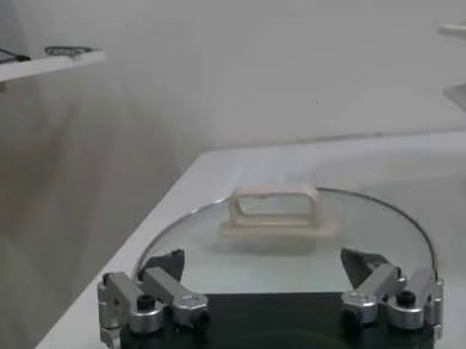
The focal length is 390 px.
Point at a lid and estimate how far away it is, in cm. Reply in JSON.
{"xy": [267, 257], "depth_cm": 38.0}
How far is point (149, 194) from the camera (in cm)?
81.6
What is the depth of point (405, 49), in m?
0.64
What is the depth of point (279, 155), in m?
0.67
